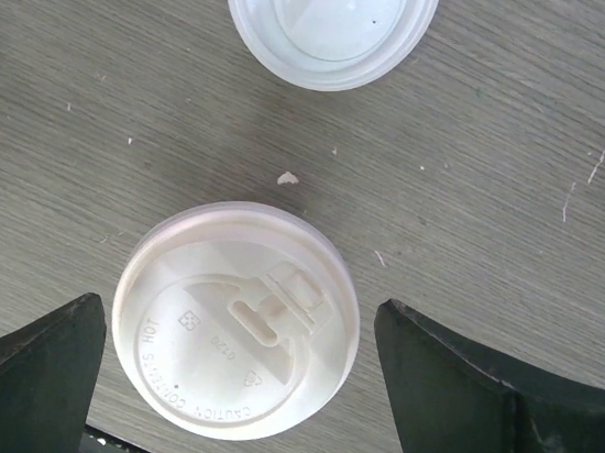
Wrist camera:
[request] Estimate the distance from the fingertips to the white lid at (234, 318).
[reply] 1.2 centimeters
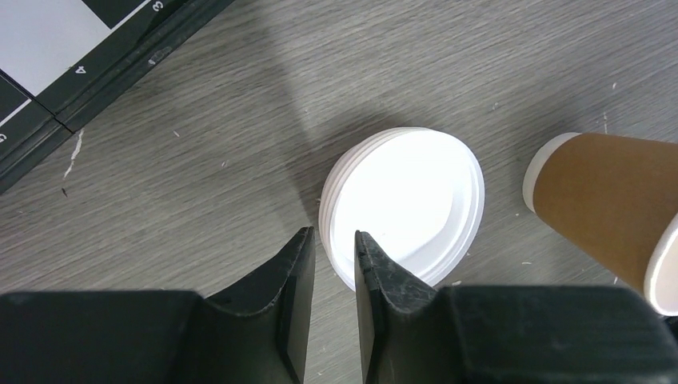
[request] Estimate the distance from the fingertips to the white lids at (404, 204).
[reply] 5.5 centimeters
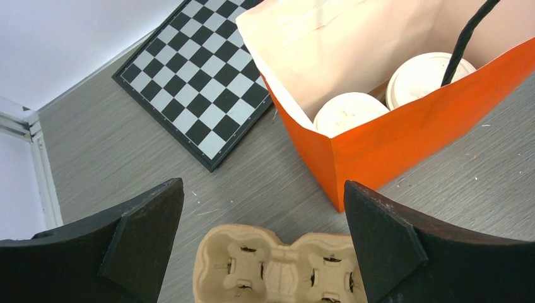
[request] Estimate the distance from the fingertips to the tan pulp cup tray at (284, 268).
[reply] 19.1 centimeters
